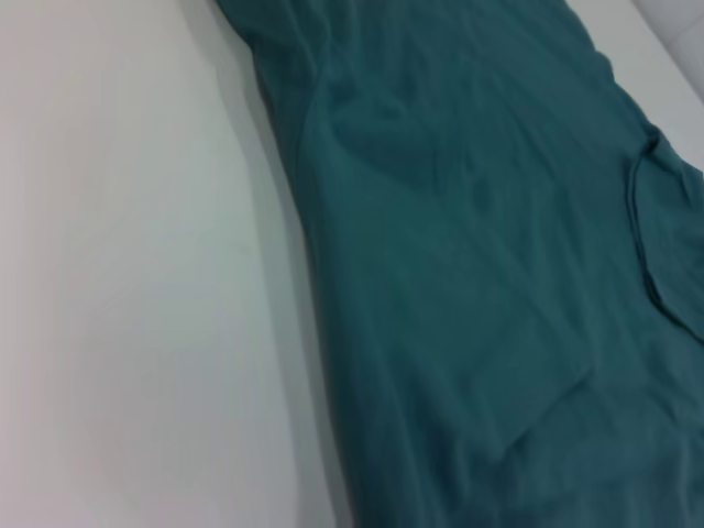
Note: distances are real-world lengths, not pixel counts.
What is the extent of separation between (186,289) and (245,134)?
88mm

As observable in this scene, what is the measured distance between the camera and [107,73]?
0.248m

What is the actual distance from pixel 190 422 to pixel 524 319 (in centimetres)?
18.2

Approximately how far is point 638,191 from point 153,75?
38.3 cm

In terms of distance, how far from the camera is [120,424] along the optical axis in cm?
18.1

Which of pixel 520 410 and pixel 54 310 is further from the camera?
pixel 520 410

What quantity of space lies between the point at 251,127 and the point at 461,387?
0.138 metres

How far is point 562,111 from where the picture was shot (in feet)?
1.692

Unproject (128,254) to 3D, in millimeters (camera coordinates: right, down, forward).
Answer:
(-68, -5, 211)

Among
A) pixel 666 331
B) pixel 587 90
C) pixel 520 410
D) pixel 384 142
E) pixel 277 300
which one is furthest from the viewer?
pixel 587 90

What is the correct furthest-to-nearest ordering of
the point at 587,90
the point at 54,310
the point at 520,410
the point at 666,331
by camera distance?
the point at 587,90, the point at 666,331, the point at 520,410, the point at 54,310

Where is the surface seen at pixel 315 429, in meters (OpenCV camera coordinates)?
(-0.010, 0.053, 0.220)

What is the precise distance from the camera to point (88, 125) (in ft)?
0.751

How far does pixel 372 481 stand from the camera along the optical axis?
219 mm

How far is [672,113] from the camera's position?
754 mm

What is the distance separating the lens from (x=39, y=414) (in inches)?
6.71

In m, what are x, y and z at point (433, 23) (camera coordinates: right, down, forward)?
(0.060, -0.167, 0.458)

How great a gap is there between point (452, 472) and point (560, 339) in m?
0.121

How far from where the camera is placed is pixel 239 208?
0.832ft

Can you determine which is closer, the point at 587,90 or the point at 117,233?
the point at 117,233

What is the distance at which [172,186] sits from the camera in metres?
0.239

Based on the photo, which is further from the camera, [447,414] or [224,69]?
[224,69]

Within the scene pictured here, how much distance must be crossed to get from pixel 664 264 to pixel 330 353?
1.037 ft
